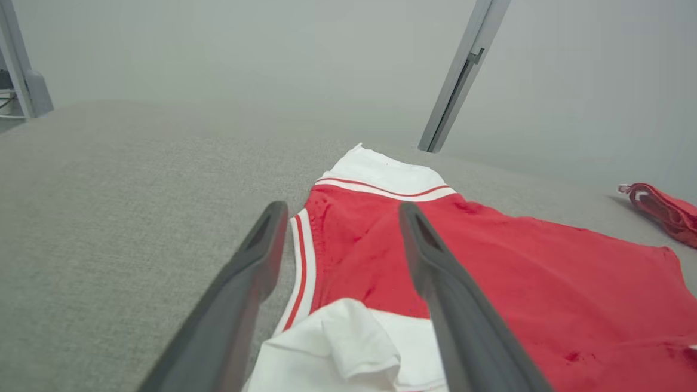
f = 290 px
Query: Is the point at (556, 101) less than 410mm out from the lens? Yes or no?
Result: no
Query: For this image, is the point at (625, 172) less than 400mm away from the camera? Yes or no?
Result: no
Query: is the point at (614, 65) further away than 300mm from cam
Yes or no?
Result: yes
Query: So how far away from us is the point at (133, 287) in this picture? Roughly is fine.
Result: approximately 190mm
